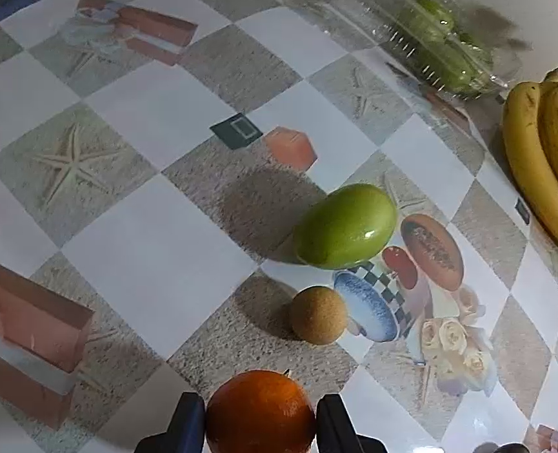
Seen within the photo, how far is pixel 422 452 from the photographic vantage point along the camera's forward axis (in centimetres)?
16.6

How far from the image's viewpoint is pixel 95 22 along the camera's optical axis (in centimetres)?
22.0

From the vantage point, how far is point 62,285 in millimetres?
143

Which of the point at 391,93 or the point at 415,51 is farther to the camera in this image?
the point at 415,51

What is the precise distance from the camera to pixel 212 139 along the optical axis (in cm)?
20.4

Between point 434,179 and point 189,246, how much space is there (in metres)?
0.173

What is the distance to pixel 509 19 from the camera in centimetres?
34.0

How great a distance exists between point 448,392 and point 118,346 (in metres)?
0.168

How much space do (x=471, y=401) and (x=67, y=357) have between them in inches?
8.18

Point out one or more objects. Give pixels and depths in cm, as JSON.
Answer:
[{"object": "small tan fruit", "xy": [318, 314], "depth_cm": 15.7}, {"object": "orange", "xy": [260, 423], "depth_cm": 10.3}, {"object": "green fruit", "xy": [344, 226], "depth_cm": 16.9}]

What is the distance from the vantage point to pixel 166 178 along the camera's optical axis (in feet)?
0.604

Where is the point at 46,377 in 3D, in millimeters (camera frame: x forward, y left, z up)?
(124, 89, -55)

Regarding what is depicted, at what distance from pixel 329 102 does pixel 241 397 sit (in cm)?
19.9

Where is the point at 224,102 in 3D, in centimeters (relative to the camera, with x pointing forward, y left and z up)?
(22.0, 3.0, 7.3)

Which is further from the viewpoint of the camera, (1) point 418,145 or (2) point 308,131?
(1) point 418,145

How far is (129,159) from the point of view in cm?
18.2

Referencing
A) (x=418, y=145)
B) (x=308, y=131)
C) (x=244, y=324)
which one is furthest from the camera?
(x=418, y=145)

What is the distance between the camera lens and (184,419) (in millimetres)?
91
